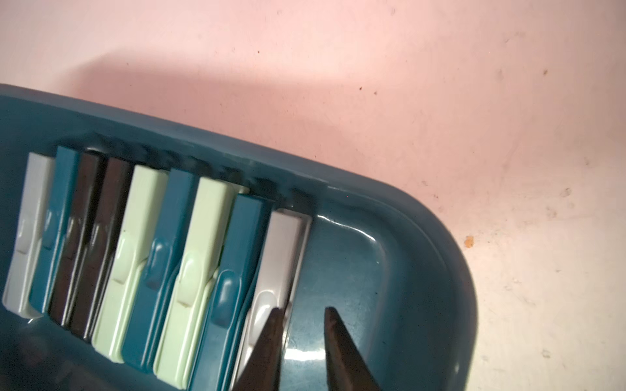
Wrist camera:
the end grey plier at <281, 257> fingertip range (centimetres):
5
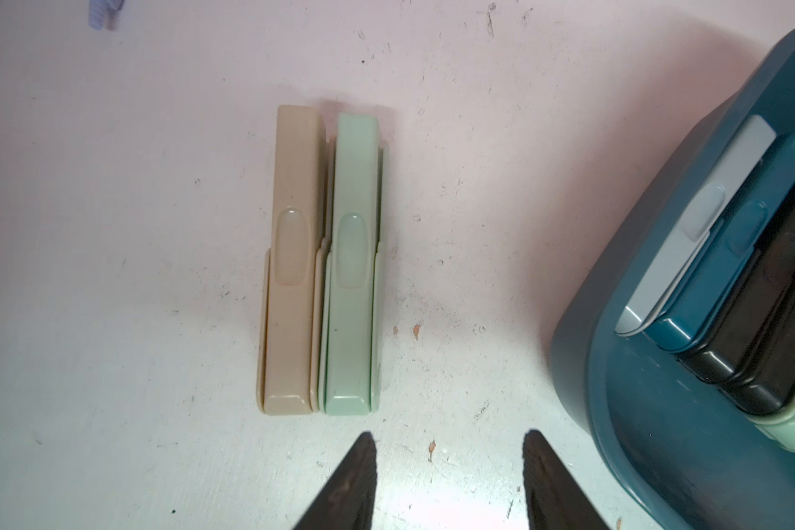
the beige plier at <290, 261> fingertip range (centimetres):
11
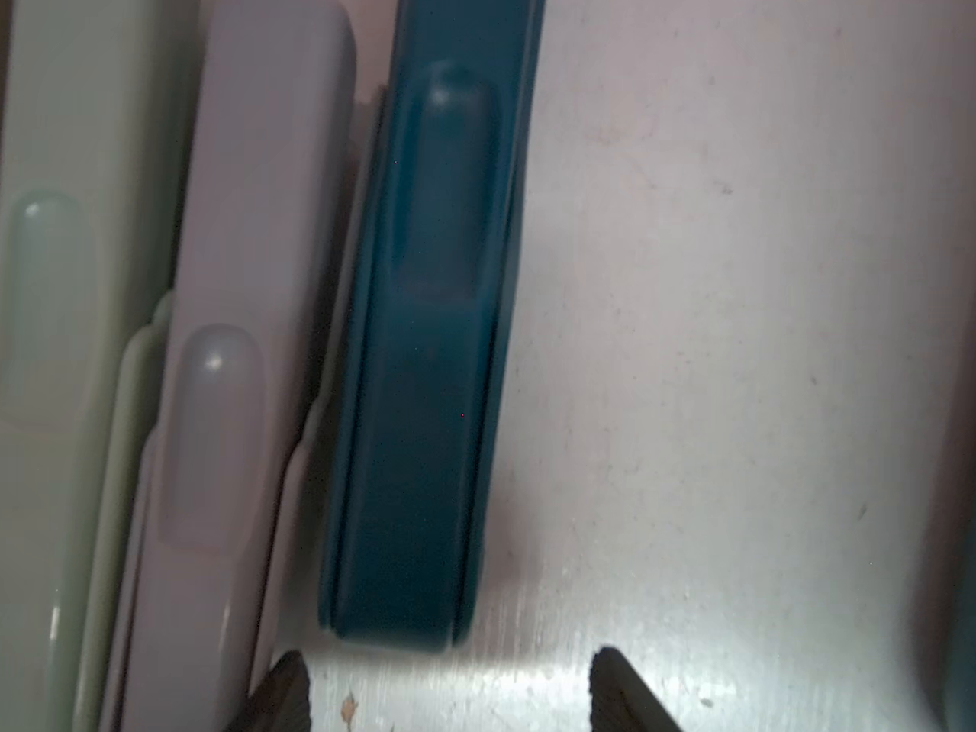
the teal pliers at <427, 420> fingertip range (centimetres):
5
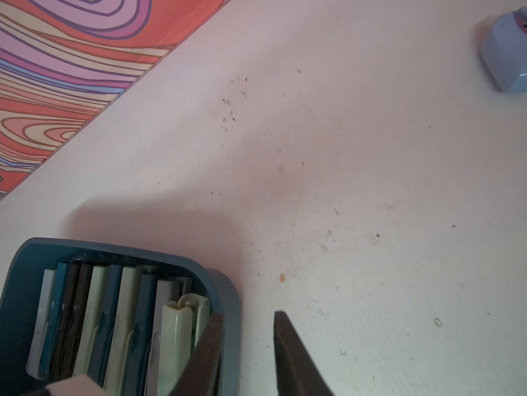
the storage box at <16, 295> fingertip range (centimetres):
41
